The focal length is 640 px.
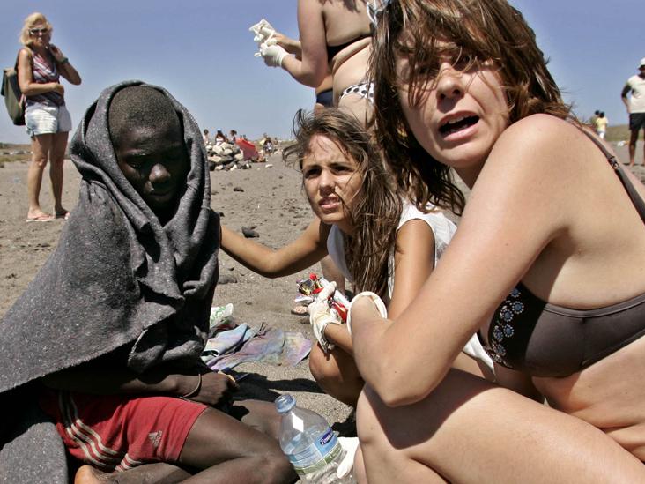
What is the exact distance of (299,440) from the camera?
8.03ft

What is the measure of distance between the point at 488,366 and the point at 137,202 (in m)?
1.41

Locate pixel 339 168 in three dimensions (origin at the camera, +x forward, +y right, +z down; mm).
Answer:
(2636, 72, -302)

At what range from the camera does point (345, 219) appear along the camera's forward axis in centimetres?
261

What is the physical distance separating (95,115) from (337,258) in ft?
3.73

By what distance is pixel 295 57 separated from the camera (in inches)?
171

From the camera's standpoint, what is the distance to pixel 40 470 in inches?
84.7

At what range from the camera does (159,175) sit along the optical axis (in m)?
2.41

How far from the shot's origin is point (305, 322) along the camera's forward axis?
4128mm

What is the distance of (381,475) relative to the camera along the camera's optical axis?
1.74m

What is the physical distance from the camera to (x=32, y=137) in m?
7.00

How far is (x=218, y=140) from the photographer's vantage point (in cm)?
2021

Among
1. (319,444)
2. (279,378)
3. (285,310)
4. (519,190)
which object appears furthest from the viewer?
(285,310)

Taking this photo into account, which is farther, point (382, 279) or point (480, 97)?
point (382, 279)

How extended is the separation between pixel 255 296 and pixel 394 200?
7.97 ft

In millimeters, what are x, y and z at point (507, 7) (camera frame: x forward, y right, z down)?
(1604, 470, -594)

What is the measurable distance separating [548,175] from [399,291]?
920 millimetres

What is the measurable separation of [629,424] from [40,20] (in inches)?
271

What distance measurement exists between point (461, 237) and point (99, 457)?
159 centimetres

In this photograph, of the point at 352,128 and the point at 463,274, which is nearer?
the point at 463,274

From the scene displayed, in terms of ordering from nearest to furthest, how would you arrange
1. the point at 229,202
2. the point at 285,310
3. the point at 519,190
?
the point at 519,190 < the point at 285,310 < the point at 229,202

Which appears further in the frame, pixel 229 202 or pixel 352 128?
pixel 229 202

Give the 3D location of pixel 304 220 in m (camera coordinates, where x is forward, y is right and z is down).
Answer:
(7.56, -0.21, -0.25)
